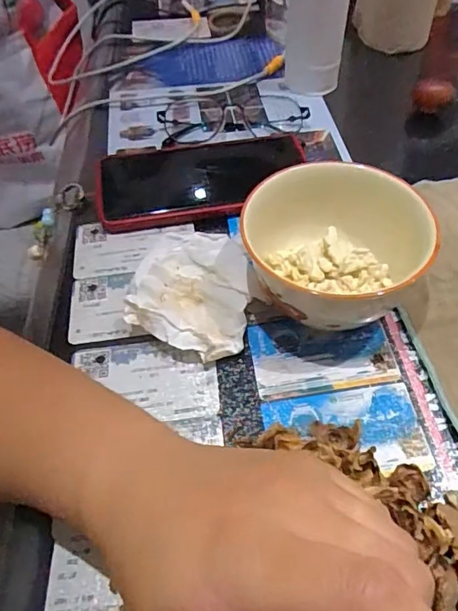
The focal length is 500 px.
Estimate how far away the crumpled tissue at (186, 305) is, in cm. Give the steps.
Edges: (204, 232), (204, 362)
Physical size: about 8.6 cm
Size in the image = 362 - 232 = 130 px
Distance from the camera = focal length * physical size / size in the image = 500 * 8.6 / 130 = 33.1 cm
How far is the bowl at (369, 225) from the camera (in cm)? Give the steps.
Edges: (239, 237), (440, 237)
Physical size: about 13.1 cm
Size in the image = 440 - 239 = 201 px
Distance from the camera = focal length * physical size / size in the image = 500 * 13.1 / 201 = 32.6 cm
